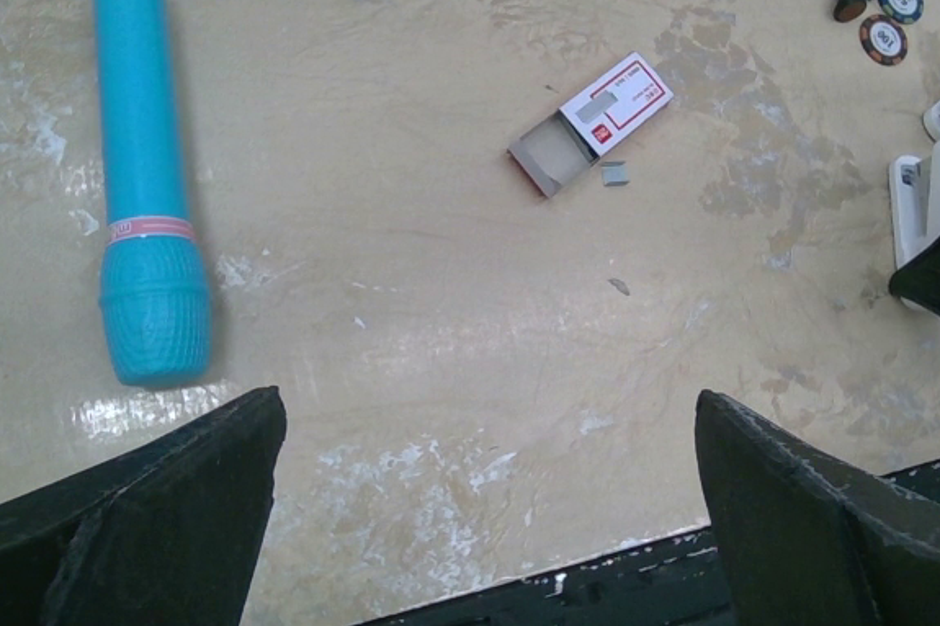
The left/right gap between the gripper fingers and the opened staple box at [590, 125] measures 4.5 cm to the right.
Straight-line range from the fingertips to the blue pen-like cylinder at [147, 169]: 24.4 cm.
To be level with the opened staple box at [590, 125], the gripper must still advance 25.8 cm.
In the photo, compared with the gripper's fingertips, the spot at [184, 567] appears lower.
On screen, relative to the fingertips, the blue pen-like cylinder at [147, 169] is higher.
